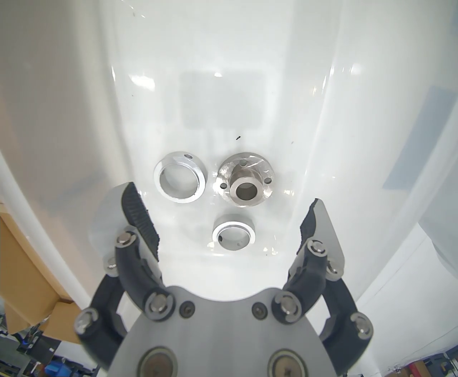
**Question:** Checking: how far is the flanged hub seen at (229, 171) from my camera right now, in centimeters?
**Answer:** 16.2 cm

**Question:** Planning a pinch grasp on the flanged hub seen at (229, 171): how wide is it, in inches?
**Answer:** 2.2 in

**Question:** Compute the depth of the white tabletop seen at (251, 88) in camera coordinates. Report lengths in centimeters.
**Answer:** 13.3 cm

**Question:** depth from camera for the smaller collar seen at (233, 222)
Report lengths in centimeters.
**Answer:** 18.6 cm

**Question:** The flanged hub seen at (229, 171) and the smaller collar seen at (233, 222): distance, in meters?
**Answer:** 0.058 m

